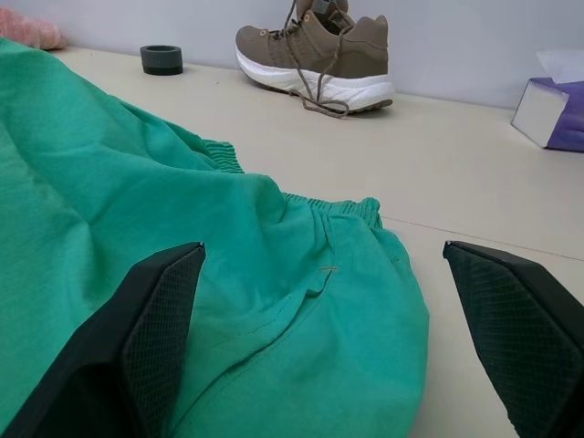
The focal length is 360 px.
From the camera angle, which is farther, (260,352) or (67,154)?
(67,154)

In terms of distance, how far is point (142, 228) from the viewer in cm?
13.3

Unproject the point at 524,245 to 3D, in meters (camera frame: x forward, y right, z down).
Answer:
(0.244, 0.163, 0.018)

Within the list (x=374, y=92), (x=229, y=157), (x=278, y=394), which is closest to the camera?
(x=278, y=394)

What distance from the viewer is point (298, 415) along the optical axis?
0.315 ft

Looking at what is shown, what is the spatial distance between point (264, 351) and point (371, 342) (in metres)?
0.041

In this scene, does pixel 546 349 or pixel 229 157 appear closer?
pixel 546 349

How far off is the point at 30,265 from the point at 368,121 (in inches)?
15.05

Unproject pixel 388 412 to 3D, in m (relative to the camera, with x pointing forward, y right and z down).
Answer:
(0.105, 0.030, 0.057)

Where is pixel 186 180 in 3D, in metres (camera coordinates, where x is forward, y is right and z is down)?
(0.140, -0.039, -0.015)

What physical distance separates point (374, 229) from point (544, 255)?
13.1 cm

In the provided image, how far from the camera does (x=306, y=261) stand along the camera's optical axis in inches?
6.56

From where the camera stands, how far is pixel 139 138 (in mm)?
168

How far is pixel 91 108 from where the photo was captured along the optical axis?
0.523ft

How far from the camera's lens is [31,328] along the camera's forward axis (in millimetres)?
93

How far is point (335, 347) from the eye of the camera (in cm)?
12.5

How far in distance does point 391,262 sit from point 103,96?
0.513 feet

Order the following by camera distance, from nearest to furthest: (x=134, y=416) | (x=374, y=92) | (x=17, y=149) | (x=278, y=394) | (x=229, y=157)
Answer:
(x=134, y=416), (x=278, y=394), (x=17, y=149), (x=229, y=157), (x=374, y=92)

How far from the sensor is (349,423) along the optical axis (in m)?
0.098

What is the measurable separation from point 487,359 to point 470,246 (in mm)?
28

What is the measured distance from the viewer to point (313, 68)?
42.1 centimetres

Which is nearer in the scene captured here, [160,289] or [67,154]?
[160,289]

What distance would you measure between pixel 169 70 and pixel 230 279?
18.15 inches
